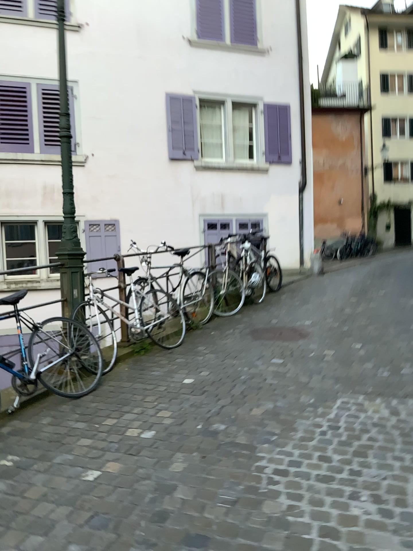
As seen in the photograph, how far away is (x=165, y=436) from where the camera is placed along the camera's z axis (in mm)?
2791

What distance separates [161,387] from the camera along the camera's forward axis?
363 cm

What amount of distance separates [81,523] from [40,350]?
1.62 meters

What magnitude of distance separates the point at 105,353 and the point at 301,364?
187cm

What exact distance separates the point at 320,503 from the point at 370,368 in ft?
6.70

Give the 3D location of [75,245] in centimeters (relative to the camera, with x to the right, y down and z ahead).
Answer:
(-115, -21, 406)

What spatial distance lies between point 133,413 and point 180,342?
1.83 metres

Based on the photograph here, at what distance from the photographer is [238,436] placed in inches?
109

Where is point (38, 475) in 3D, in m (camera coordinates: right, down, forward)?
(-0.87, 1.07, 2.39)

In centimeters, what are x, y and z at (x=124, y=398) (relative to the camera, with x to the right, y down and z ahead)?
(-60, 96, 342)

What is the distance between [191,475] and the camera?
236 centimetres

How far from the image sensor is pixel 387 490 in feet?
7.16

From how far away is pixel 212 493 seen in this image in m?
2.21

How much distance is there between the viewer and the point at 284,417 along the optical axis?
302 cm

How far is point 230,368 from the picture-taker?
13.3 feet

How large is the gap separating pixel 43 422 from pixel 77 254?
4.99 ft

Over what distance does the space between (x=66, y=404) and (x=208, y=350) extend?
164cm

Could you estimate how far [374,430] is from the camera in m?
2.79
